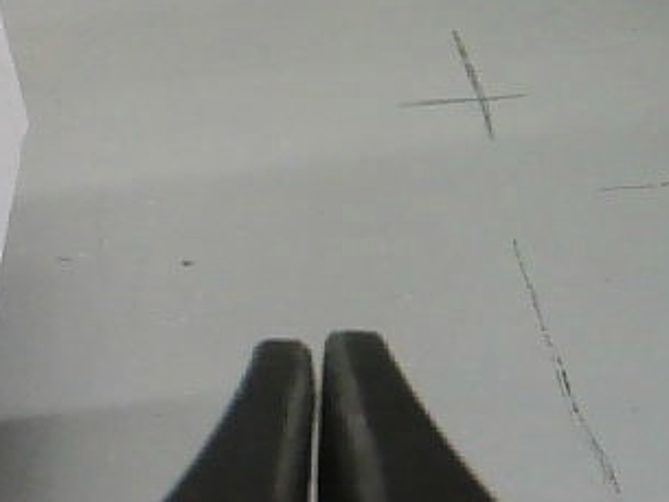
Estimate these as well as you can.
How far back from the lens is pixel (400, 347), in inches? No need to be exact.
56 inches
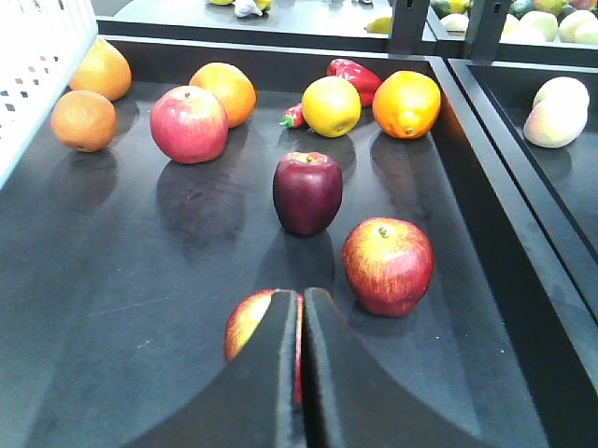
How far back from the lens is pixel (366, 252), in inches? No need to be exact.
15 inches
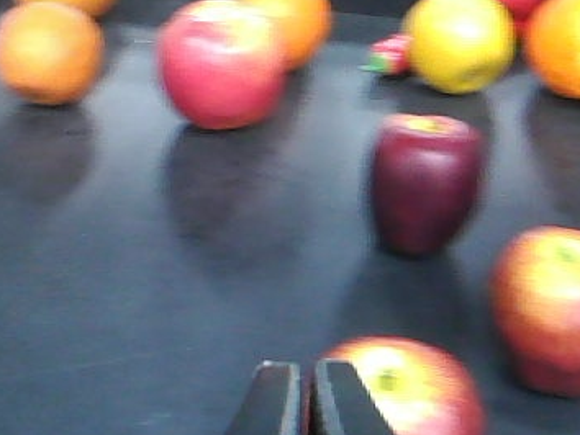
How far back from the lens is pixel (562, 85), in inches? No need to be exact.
26 inches
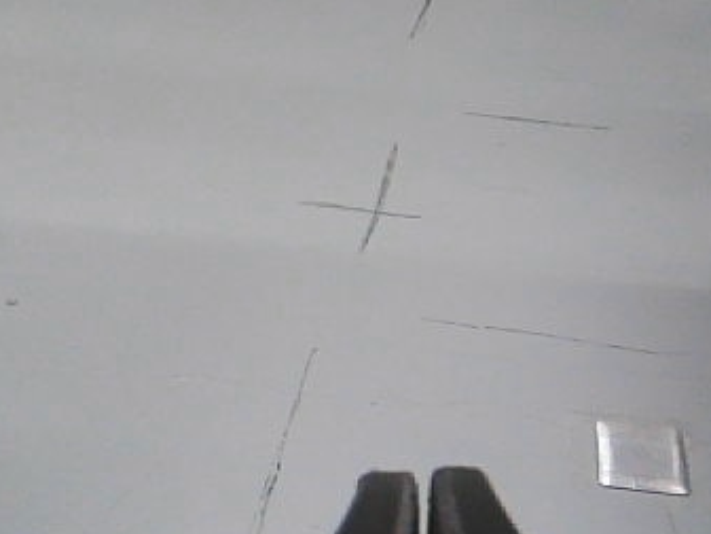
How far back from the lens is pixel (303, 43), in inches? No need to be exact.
96 inches
